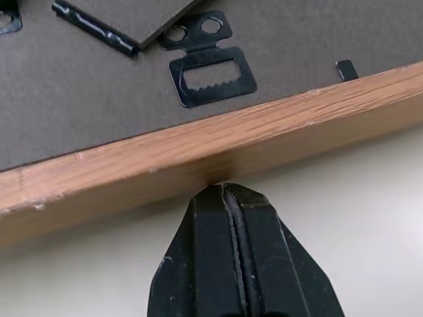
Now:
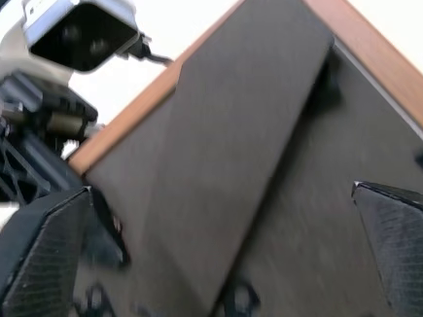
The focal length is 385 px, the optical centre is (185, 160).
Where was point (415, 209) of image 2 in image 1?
on the gripper
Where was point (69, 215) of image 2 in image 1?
on the gripper
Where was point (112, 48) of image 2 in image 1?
out of view
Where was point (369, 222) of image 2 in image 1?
on the gripper
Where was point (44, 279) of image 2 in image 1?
on the gripper
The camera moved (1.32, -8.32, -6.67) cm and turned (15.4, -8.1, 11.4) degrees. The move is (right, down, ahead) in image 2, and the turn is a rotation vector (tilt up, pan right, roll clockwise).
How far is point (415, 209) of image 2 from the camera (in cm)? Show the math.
Match in image 1: it moves with the camera, so can't triangulate
Estimated depth ≈ 7.5 cm
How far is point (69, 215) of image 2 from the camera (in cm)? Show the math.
Match in image 1: it moves with the camera, so can't triangulate
Estimated depth ≈ 8.4 cm
